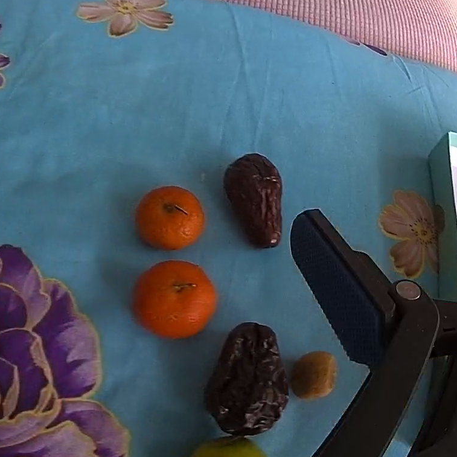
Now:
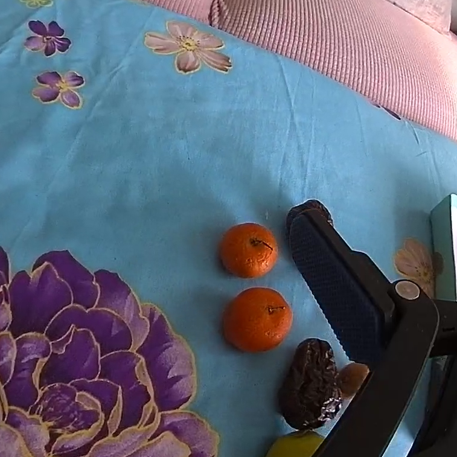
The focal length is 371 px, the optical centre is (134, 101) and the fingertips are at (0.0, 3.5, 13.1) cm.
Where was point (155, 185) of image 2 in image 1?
[71, 155]
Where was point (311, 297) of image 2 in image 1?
[257, 271]
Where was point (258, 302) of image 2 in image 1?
[163, 278]
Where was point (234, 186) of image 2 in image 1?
[162, 147]
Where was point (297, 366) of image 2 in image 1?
[225, 357]
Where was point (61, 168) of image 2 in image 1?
out of view
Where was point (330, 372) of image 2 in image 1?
[267, 367]
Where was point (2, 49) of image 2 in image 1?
out of view
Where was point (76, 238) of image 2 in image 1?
out of view
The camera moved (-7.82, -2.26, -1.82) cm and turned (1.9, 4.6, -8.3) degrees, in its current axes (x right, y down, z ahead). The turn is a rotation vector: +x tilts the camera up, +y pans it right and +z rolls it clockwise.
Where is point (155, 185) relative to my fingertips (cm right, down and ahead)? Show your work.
Same point in image 1: (71, 155)
Lens distortion: small
With the camera's turn undone = (71, 155) rotated by (-1.9, -4.6, 8.3) degrees = (31, 157)
Parallax in x = 31 − 155 = -124 px
Pixels from centre = 31 − 134 = -103 px
Depth = (focal length × move right − pixels from centre × move ahead) ÷ parallax = (371 × (-7.82) − (-103) × (-1.82)) ÷ (-124) = (-2901.22 − 187.46) ÷ (-124) = -3088.68 ÷ (-124) = 24.9 cm
Right of the camera ≈ 1.5 cm
Down from the camera ≈ 5.8 cm
Offset = (right, down, depth) − fingertips = (1.5, 5.8, 24.9) − (0.0, 3.5, 13.1) = (1.5, 2.3, 11.8) cm
Would closing now pinch that exact spot? no
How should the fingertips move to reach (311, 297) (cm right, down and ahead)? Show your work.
Same point in image 1: (257, 271)
Lens distortion: too large to triangulate
Depth by eye ≈ 20.1 cm
Right of the camera ≈ 11.7 cm
Down from the camera ≈ 13.0 cm
Offset = (right, down, depth) − fingertips = (11.7, 13.0, 20.1) − (0.0, 3.5, 13.1) = (11.7, 9.5, 7.0) cm
Would closing now pinch that exact spot? no
